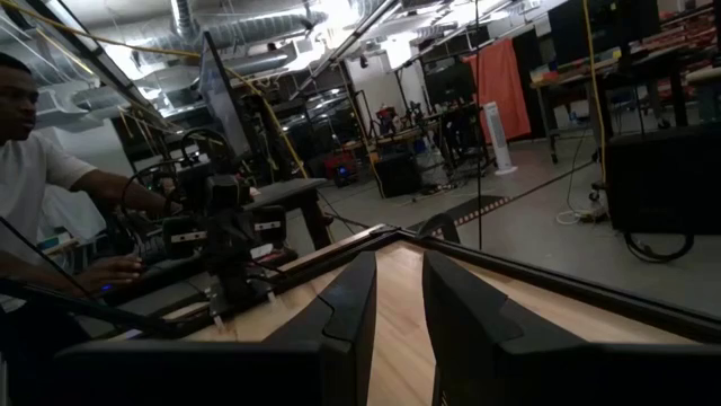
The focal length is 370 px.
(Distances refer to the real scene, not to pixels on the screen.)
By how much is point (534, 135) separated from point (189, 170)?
17.167 ft

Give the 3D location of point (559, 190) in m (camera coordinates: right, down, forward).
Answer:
(1.769, -0.141, 3.278)

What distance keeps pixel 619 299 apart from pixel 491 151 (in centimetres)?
488.7

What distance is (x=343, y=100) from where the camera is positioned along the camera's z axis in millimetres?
5861

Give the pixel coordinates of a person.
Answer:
[39, 192]

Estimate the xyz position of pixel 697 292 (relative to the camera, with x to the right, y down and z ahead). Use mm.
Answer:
(1372, 355, 1485)

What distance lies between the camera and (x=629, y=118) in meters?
3.08

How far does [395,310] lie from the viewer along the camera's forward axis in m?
0.54

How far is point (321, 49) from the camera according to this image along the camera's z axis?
5.68 meters

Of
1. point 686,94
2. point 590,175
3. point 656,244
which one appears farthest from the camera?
point 590,175

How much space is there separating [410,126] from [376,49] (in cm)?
138.3

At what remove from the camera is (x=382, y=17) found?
478.4cm

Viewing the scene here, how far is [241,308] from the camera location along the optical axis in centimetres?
72.2

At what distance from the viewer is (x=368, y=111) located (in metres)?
5.82

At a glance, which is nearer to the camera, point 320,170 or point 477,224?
point 477,224

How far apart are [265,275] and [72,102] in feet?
16.64

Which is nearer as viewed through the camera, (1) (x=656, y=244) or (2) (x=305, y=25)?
(1) (x=656, y=244)

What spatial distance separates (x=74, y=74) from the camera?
380.0 cm
